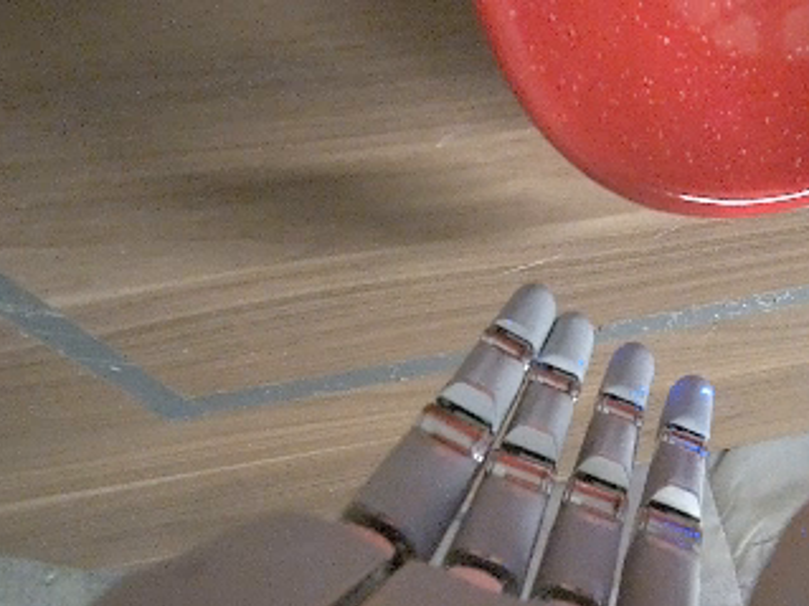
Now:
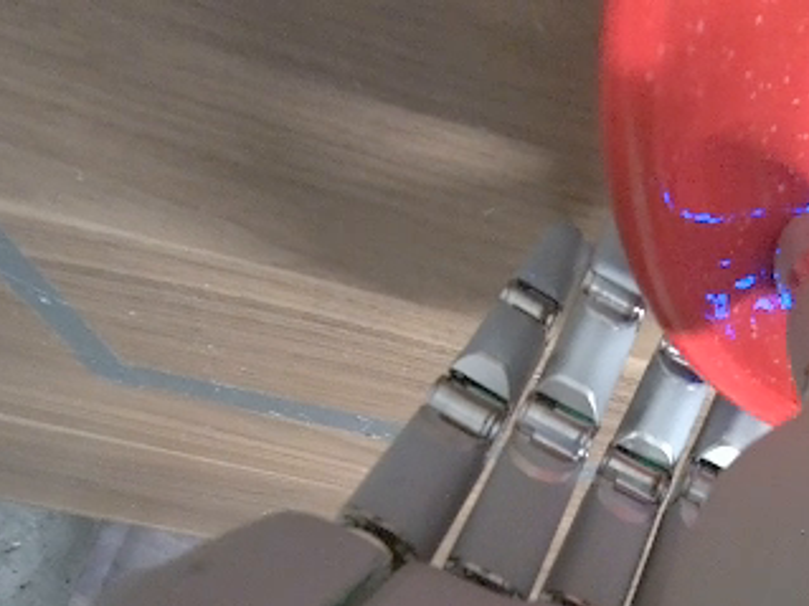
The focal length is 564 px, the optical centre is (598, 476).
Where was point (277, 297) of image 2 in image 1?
[296, 288]
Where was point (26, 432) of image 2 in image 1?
[122, 497]
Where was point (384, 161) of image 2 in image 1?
[350, 137]
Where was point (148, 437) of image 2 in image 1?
[221, 459]
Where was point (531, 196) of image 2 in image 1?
[470, 117]
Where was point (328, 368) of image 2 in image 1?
[350, 334]
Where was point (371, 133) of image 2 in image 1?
[335, 118]
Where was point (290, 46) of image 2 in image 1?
[257, 76]
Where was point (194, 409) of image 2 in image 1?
[252, 417]
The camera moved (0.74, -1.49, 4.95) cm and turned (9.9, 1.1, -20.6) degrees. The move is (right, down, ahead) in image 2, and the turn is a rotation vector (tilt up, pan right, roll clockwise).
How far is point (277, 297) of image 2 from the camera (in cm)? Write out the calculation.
In image 1: (296, 288)
Lens distortion: small, but non-square pixels can throw off triangulation
Estimated depth ≈ 19.9 cm
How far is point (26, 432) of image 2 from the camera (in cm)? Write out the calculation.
In image 1: (122, 497)
Lens distortion: small
Without the rotation = (122, 497) rotated by (-9.9, -1.1, 20.6) degrees = (112, 420)
Parallax in x = 112 - 26 = 86 px
Pixels from centre = 112 - 598 = -486 px
Depth = (focal length * move right - pixels from centre * move ahead) / parallax = (564 * 0.74 - (-486) * 4.95) / 86 = (417.36 - (-2405.7)) / 86 = 2823.06 / 86 = 32.8 cm
